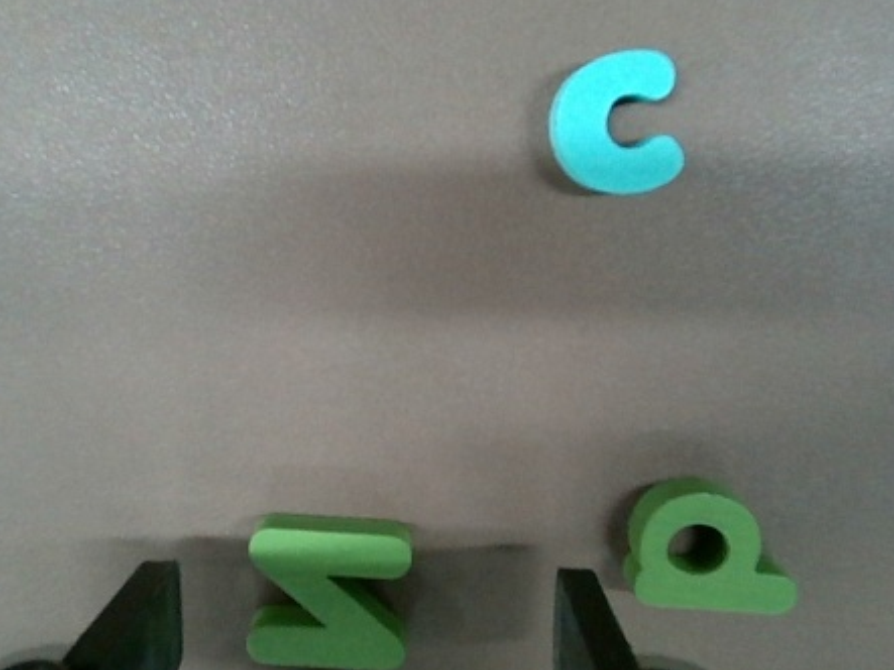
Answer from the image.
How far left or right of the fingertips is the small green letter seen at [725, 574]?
Right by 71 millimeters
